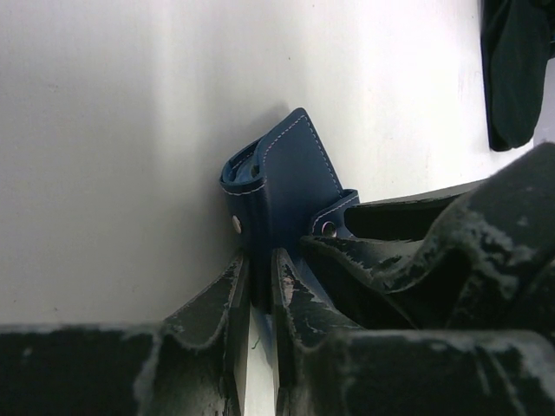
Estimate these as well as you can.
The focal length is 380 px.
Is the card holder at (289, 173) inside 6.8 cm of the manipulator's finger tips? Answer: Yep.
